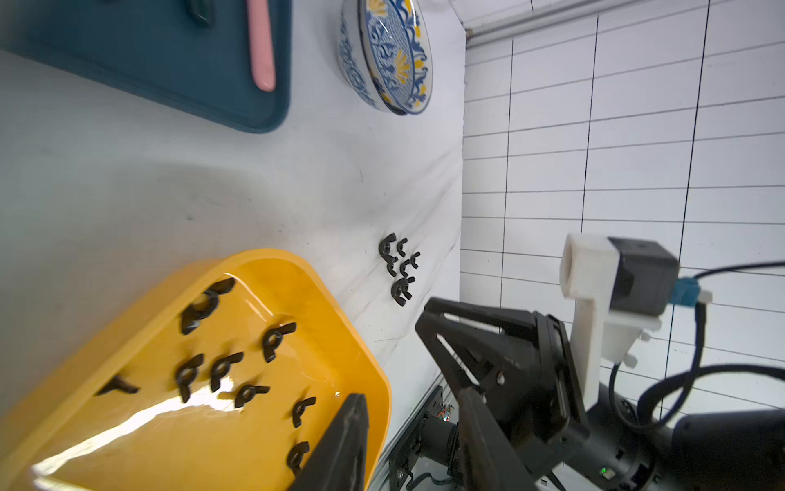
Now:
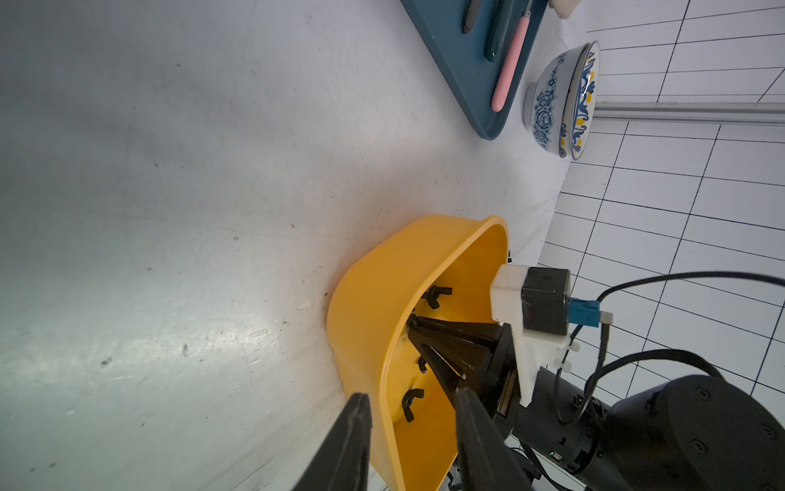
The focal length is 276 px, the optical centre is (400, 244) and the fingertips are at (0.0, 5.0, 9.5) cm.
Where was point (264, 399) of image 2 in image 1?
out of view
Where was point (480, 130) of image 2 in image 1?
[246, 123]
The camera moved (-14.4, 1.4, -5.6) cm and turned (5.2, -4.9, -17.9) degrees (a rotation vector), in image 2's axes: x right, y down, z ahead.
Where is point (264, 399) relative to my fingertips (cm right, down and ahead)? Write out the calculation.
In image 1: out of view, so can't triangulate
Estimated depth ≈ 16.7 cm
Right of the camera ≈ -8.3 cm
Down from the camera ≈ 8.8 cm
From the fingertips = (right, down, depth) - fingertips = (-8.3, 8.8, 16.7) - (0.0, 5.0, 9.5) = (-8.3, 3.8, 7.2) cm
Between the fingers? no
